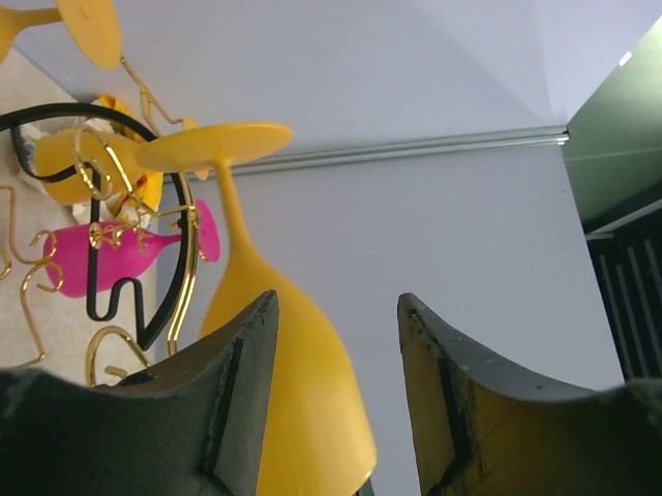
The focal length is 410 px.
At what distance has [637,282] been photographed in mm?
2311

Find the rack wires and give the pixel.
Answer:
(184, 280)

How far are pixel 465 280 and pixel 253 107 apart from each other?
563 mm

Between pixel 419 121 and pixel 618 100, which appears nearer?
pixel 419 121

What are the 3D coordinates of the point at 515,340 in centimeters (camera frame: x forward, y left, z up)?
(83.9, -37.4, -19.2)

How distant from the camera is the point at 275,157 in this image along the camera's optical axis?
94.7 centimetres

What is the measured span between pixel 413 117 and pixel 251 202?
0.41 metres

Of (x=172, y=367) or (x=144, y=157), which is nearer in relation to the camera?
(x=172, y=367)

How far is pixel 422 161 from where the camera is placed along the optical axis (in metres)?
0.95

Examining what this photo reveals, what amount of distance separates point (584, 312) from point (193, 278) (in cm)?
82.2

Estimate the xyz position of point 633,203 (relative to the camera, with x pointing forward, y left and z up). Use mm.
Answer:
(1938, -1442, 221)

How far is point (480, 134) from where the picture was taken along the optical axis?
0.92m

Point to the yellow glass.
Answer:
[301,404]

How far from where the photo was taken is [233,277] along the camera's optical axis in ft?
0.61

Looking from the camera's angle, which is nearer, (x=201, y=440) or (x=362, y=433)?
(x=201, y=440)

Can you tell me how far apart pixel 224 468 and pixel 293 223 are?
861 mm

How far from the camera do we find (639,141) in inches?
53.12

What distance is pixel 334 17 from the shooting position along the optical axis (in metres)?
0.57

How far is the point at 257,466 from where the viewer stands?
110mm
